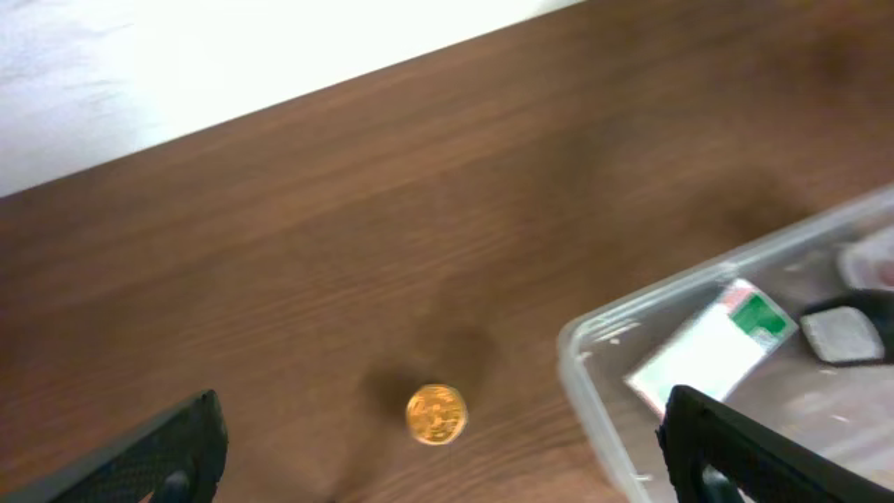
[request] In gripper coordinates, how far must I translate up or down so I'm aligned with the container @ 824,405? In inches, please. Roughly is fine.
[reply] down by 7 in
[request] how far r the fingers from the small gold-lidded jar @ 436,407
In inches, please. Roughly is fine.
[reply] around 9 in
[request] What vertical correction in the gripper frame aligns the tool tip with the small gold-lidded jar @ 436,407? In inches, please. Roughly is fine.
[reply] down by 7 in
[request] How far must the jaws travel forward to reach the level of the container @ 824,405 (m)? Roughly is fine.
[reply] around 0.19 m
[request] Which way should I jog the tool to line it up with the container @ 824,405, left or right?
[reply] right
